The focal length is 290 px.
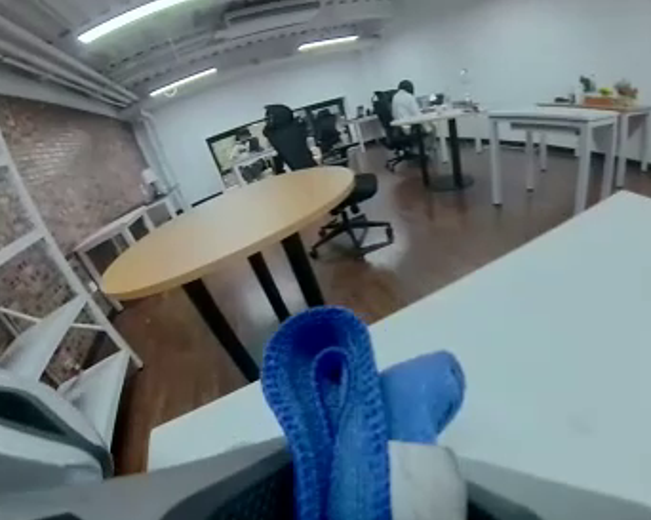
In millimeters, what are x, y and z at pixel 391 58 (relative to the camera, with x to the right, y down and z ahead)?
(1200, -4050, 5096)

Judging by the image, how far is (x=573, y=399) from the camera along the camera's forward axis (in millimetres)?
142

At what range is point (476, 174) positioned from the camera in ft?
9.94

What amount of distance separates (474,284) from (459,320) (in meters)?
0.06

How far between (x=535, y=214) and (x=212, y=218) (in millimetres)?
2222

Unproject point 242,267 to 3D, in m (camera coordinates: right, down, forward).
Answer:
(-0.776, 0.063, 2.662)

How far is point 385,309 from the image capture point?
149.7 centimetres

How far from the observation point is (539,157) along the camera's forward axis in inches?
116.77

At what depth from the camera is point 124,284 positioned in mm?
719

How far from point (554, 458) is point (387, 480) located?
0.514 ft

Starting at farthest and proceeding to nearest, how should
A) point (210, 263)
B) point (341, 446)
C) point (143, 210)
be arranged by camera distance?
1. point (143, 210)
2. point (210, 263)
3. point (341, 446)

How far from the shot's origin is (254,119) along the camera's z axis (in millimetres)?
5775

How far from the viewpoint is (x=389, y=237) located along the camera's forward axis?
2227 mm

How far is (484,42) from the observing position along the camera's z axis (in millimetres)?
3197

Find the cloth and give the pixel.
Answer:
(330, 480)

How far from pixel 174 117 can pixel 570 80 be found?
21.817 feet

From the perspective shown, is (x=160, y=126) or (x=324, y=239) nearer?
(x=324, y=239)

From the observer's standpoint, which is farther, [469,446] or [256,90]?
[256,90]
